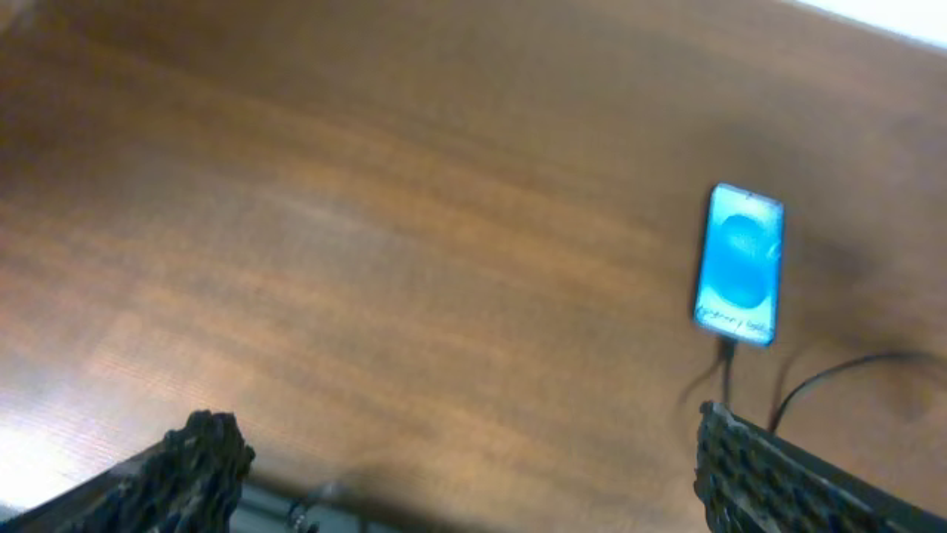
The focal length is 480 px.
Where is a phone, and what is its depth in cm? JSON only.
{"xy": [737, 282], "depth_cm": 45.1}
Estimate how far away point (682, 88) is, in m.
0.548
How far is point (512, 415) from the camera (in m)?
0.387
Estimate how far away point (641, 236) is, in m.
0.466
